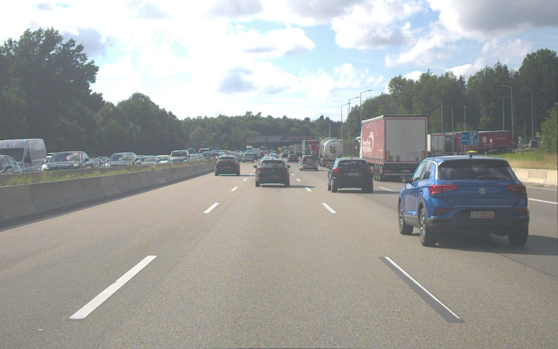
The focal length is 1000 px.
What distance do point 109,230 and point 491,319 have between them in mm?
12276

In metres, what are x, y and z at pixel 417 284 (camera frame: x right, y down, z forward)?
(1.70, 1.36, 12.01)

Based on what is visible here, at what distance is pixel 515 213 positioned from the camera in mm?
14952

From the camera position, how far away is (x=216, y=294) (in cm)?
1105

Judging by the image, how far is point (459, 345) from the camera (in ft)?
26.6

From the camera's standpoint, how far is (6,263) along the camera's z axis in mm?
14185

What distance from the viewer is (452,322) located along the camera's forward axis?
933 cm

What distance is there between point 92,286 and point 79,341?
140 inches

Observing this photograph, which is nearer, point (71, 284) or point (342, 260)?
point (71, 284)

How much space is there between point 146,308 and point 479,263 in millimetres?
6204

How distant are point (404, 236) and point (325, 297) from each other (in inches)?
329

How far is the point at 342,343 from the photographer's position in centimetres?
820

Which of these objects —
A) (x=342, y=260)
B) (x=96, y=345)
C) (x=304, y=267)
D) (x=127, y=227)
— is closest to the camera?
(x=96, y=345)

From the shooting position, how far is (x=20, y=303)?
10325 mm

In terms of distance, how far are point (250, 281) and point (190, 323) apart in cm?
310

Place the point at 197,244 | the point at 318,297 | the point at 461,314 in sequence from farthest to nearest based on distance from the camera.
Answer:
the point at 197,244 > the point at 318,297 > the point at 461,314

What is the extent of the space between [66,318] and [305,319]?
89.2 inches

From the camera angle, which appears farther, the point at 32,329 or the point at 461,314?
the point at 461,314

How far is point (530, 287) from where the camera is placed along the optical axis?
11867mm

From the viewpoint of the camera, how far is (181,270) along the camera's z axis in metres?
13.3

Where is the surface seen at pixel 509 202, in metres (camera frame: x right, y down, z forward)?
(3.50, 0.47, 15.00)

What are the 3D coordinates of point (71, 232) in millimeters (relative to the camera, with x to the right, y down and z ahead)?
(-4129, 1217, 19958)

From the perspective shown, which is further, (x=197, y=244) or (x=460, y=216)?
(x=197, y=244)
